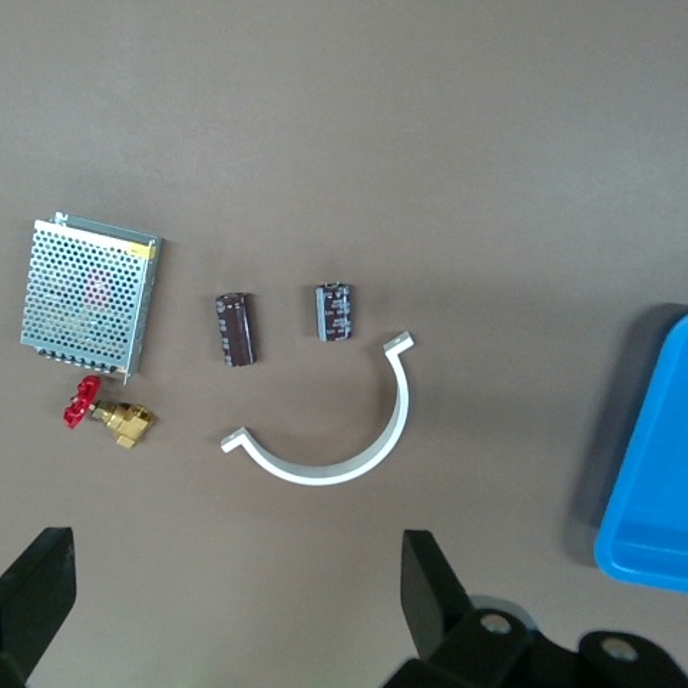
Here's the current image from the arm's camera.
Q1. how far forward along the tool axis is the capacitor at pixel (x=234, y=323) relative to the finger tips
Roughly is fine.
A1. 33 cm

Q2. For alignment with the capacitor at pixel (x=234, y=323), how should the TCP move across and up or down in its own frame? Roughly is fine.
A2. Left 2 cm; up 6 cm

